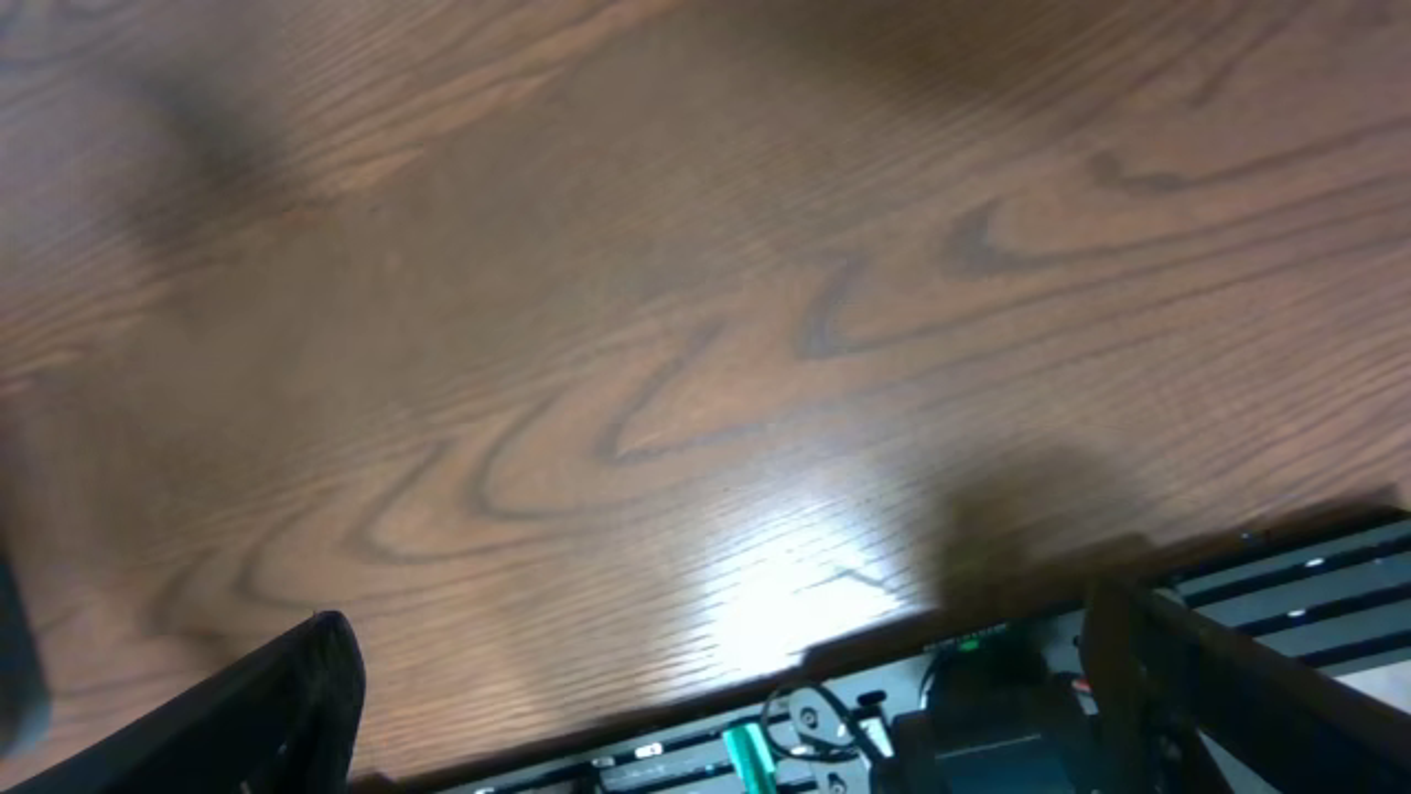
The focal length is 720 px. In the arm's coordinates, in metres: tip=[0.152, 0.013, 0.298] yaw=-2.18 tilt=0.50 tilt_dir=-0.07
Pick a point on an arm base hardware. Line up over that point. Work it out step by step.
Arm base hardware: at (995, 717)
Spot straight below the gripper: (853, 457)
Gap right in the picture ≈ 0.059 m
Gap up in the picture ≈ -0.079 m
Picture right, in the arm's axes = (cos(yaw), sin(yaw)) = (cos(-2.18), sin(-2.18)) = (-0.572, -0.820)
Picture up, in the arm's axes = (-sin(yaw), cos(yaw)) = (0.820, -0.572)
Move = gap right × picture right + gap up × picture up = 0.059 × (-0.572, -0.820) + (-0.079) × (0.820, -0.572) = (-0.099, -0.003) m
Goal = tip + move = (0.152, 0.013) + (-0.099, -0.003) = (0.053, 0.010) m
Distance to move = √((-0.099)² + (-0.003)²) = 0.099 m
Lined up before the move (within 0.02 m)? 0.099 ≥ 0.02, so no
